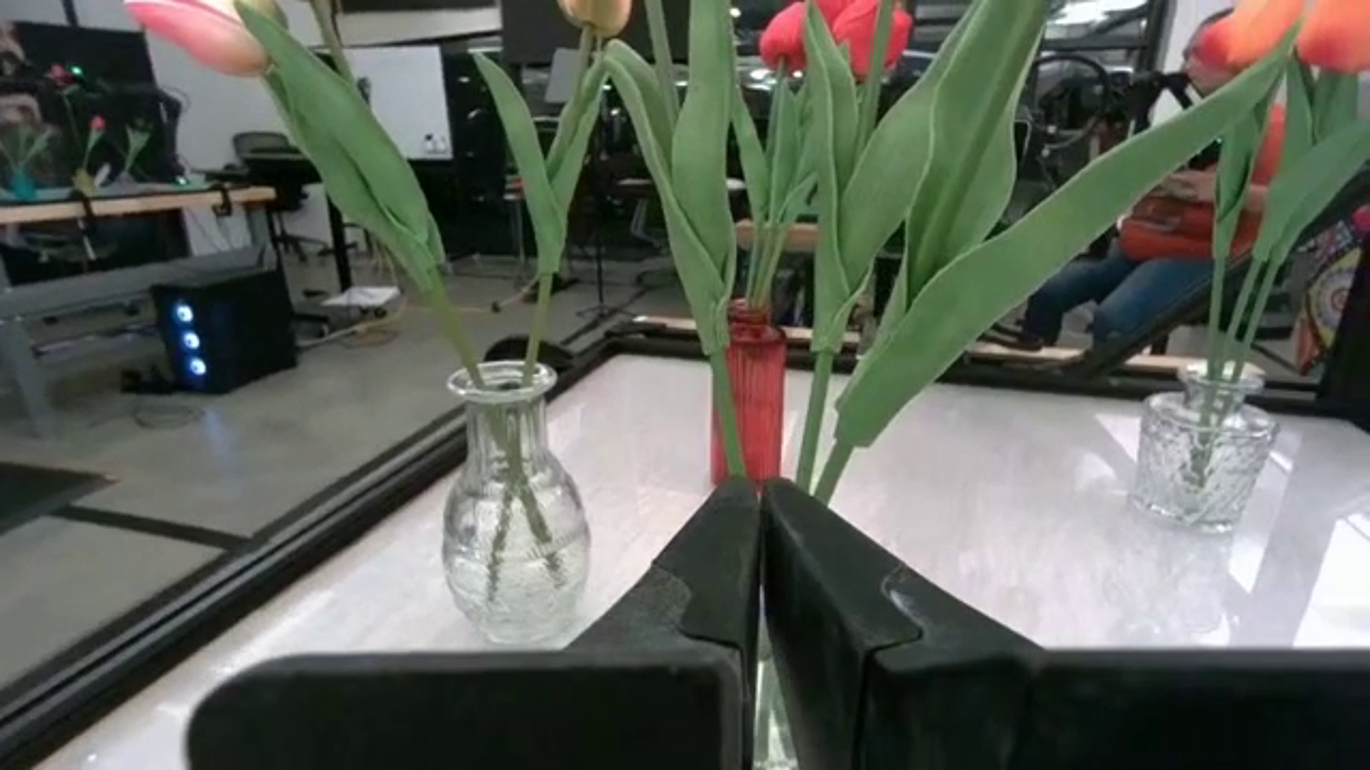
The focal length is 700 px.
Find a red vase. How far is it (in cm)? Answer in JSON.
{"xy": [758, 339], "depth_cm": 47.8}
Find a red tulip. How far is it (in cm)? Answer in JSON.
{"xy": [225, 35], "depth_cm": 25.0}
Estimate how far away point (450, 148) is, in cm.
536.1
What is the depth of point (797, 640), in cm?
8.0
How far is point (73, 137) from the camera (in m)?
3.04
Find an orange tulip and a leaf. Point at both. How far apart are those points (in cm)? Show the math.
Orange tulip: at (1334, 35), depth ≈ 29.8 cm
Leaf: at (521, 131), depth ≈ 31.2 cm
Gap in the image plane ≈ 35.7 cm
Depth gap = 31.2 − 29.8 = 1.4 cm
Distance = √(gap in the image plane² + depth gap²) = √(35.7² + 1.4²) = 35.7 cm
